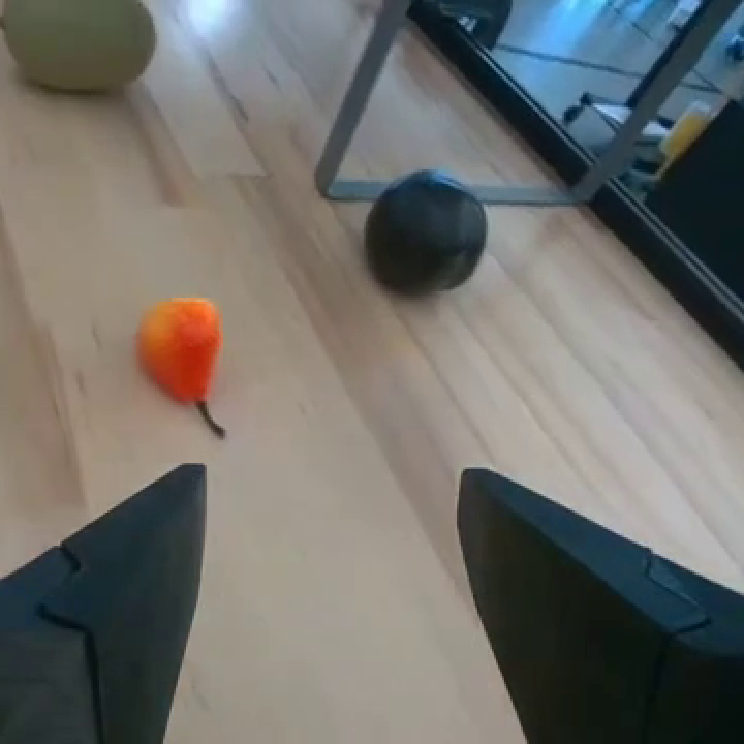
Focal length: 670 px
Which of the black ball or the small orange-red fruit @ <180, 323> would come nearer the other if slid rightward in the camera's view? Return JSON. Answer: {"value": "the small orange-red fruit"}
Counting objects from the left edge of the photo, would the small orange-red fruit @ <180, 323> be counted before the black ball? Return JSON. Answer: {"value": "yes"}
